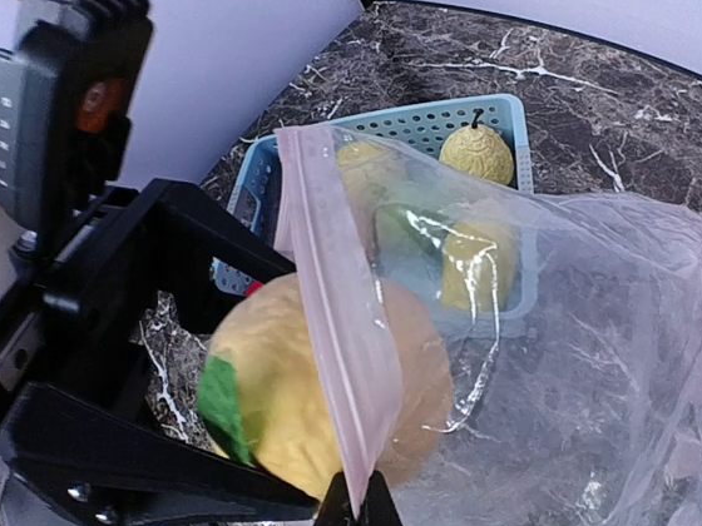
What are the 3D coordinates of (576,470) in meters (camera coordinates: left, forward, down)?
(-0.173, 0.273, 0.159)

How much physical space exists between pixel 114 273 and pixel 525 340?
12.25 inches

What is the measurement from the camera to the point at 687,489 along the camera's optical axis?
222mm

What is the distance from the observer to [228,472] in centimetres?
9.2

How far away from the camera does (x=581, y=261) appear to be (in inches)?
13.33

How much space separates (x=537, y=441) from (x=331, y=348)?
0.913 ft

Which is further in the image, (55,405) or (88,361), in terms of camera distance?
(88,361)

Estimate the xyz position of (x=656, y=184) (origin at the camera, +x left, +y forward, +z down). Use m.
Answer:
(-0.292, 0.336, -0.077)

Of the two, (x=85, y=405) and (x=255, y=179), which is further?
(x=255, y=179)

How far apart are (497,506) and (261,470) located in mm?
270

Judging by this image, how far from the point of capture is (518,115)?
1.091ft

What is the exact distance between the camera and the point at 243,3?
0.567 metres

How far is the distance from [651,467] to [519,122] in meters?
0.301

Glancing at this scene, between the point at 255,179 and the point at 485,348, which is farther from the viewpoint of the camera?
the point at 255,179

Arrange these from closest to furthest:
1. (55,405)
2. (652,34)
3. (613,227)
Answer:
1. (55,405)
2. (613,227)
3. (652,34)

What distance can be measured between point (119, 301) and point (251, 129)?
21.66 inches

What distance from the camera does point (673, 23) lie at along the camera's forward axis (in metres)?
0.347

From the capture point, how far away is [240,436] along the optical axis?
0.098m

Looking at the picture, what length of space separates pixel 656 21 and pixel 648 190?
23.6cm

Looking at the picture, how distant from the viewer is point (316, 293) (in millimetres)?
100

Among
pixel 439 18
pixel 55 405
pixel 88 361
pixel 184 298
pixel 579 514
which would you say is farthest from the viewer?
pixel 439 18

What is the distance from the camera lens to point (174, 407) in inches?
17.98

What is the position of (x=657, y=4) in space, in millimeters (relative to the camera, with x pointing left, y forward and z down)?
(-353, 346, -302)
